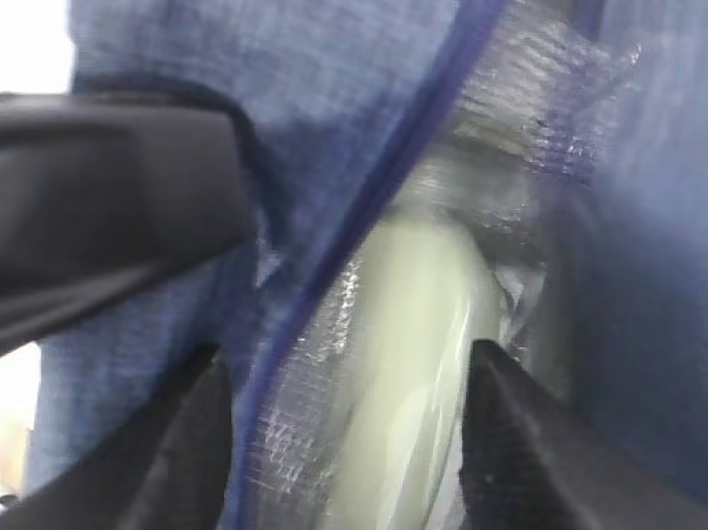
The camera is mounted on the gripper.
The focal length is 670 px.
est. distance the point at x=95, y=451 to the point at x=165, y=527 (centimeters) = 1.3
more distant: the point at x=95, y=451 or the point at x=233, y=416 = point at x=233, y=416
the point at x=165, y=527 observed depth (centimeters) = 8.1
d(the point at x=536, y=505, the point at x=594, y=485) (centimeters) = 0.7
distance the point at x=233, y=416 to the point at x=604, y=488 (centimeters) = 5.9
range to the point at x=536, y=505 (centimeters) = 7.9
